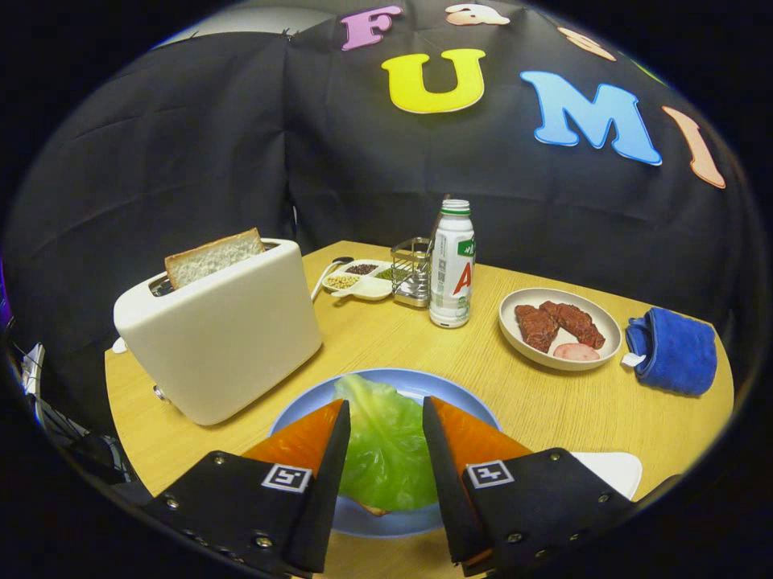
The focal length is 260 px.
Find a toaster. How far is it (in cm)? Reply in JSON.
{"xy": [220, 334], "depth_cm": 21.5}
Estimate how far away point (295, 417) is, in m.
0.237
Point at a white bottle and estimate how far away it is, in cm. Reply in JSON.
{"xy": [452, 262], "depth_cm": 34.0}
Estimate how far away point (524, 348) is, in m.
0.298
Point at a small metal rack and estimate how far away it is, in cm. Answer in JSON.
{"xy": [409, 272], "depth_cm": 45.0}
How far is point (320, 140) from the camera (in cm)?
69.5
